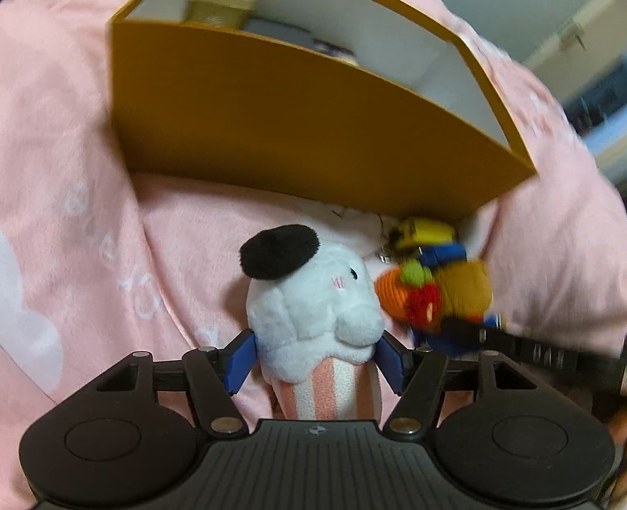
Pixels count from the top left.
In terms of depth, which comes first from the camera: the spot at [463, 344] or the spot at [522, 444]?

spot at [522, 444]

How far into the scene is the spot at [542, 104], counting from the camera in m? Leave out the unit.

0.751

How far is it from the spot at [463, 344] over to the spot at [272, 339] in m? Leave out the unit.

0.135

depth check: the spot at [483, 167] vs the spot at [231, 73], which is farther

spot at [483, 167]

I'd like the distance from the camera to the spot at [272, 339]. Measure in m. Leave out the unit.

0.127

Tell me how far it is between the spot at [542, 104] and the spot at [483, 167]. Measure in m. Leave out the unit.

1.012

